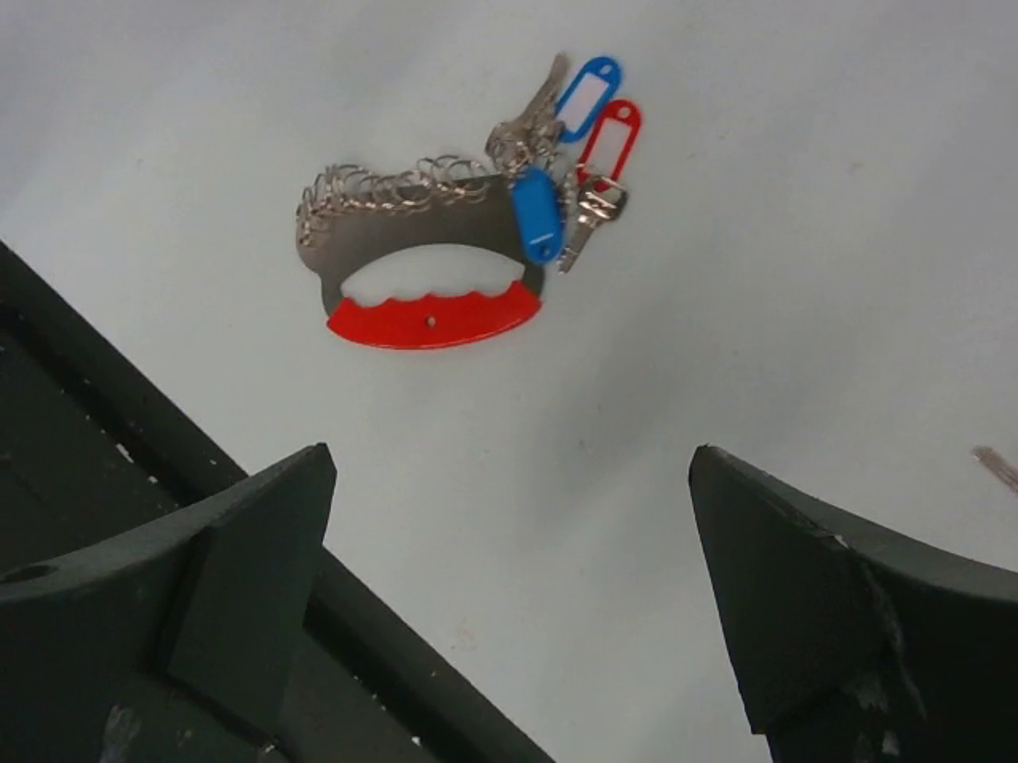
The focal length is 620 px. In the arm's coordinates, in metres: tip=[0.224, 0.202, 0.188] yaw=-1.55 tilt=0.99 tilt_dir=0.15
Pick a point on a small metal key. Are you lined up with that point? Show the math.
Small metal key: at (598, 210)
Where the gripper would land if it went straight down: (582, 449)
Error right in the picture ≈ 0.012 m
Error up in the picture ≈ 0.124 m
Picture right, in the arm's axes = (cos(yaw), sin(yaw)) = (cos(-1.55), sin(-1.55)) = (0.021, -1.000)
Picture up, in the arm's axes = (-sin(yaw), cos(yaw)) = (1.000, 0.021)
Move = error right × picture right + error up × picture up = 0.012 × (0.021, -1.000) + 0.124 × (1.000, 0.021) = (0.124, -0.009) m
New position = tip + move = (0.224, 0.202) + (0.124, -0.009) = (0.348, 0.193) m
Distance to move = √(0.124² + (-0.009)²) = 0.124 m
Lined up (within 0.02 m)? 0.124 ≥ 0.02, so no
